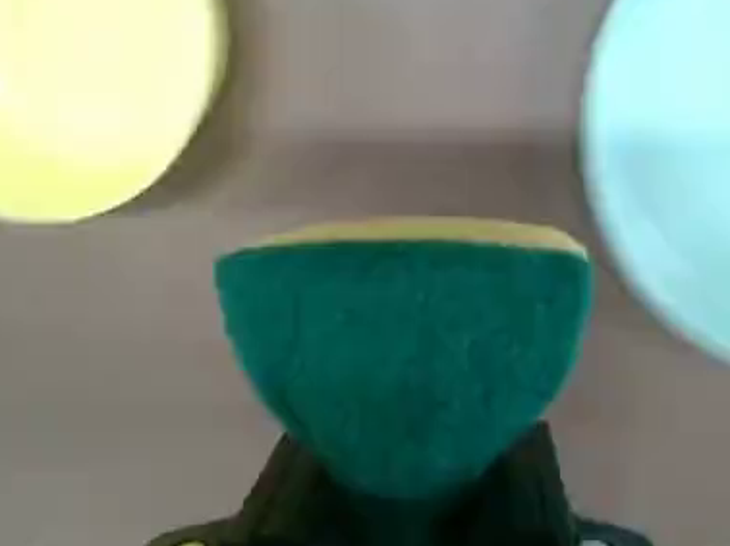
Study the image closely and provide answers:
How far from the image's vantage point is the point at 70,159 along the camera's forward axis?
0.279 metres

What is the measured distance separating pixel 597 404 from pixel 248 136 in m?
0.166

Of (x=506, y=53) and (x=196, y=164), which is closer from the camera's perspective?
(x=506, y=53)

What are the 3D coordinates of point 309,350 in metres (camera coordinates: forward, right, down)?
(0.116, -0.008, 0.012)

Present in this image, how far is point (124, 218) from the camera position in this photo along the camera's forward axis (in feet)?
0.965

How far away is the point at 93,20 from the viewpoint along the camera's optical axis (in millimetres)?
268

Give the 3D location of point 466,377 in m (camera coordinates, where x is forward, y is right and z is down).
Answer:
(0.115, 0.016, 0.016)

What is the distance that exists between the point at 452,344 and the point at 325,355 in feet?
0.064

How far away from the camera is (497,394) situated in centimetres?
11.5

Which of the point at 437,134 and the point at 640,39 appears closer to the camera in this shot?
the point at 640,39

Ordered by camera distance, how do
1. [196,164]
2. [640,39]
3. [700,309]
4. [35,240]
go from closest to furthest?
1. [640,39]
2. [700,309]
3. [196,164]
4. [35,240]

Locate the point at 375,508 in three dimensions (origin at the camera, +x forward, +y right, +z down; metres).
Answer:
(0.122, 0.002, 0.037)

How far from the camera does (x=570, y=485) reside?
0.296 m

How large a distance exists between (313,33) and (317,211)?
64mm

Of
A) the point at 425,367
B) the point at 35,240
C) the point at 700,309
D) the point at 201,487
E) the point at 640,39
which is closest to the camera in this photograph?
the point at 425,367

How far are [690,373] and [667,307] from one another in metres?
0.039

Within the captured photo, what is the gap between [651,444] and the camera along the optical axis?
0.285 metres

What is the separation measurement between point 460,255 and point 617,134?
0.502 feet

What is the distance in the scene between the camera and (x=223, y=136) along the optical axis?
0.911 ft

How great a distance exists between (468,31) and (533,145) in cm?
4.6

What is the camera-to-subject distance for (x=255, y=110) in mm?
273

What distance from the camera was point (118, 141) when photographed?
0.914 ft

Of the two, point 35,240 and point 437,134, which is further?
point 35,240
